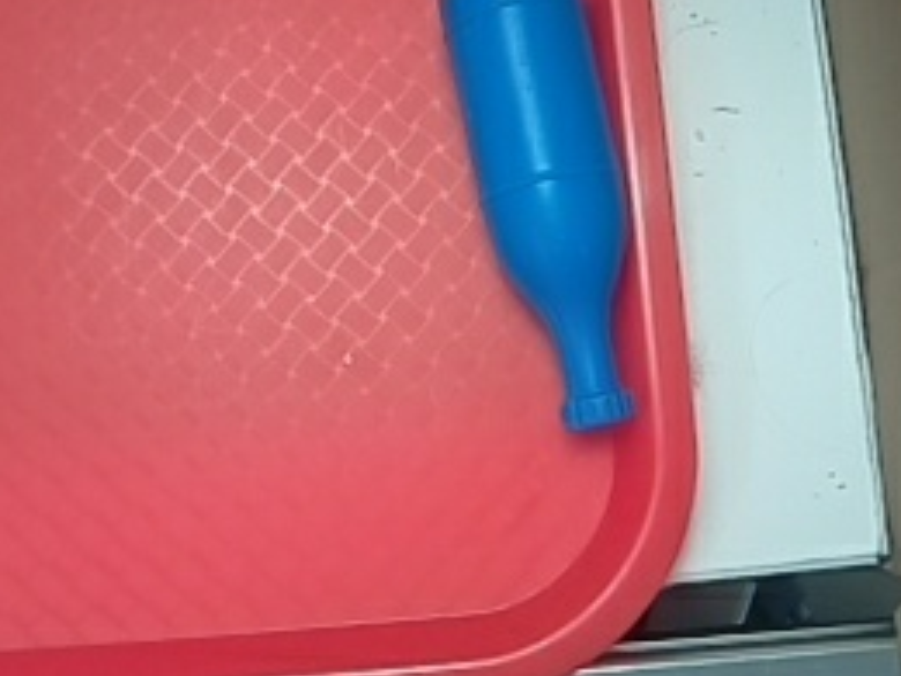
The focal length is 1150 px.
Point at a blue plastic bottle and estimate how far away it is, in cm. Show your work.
Position in the image: (535, 175)
Edge pixels: (484, 206), (623, 176)
Size in the image = sqrt((623 - 484)^2 + (206 - 176)^2) = 142 px
Actual size ≈ 3.3 cm
Distance from the camera = focal length * actual size / size in the image = 1150 * 3.3 / 142 = 26.7 cm
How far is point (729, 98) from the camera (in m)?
0.29
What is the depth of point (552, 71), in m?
0.26
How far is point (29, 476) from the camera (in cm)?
28.6
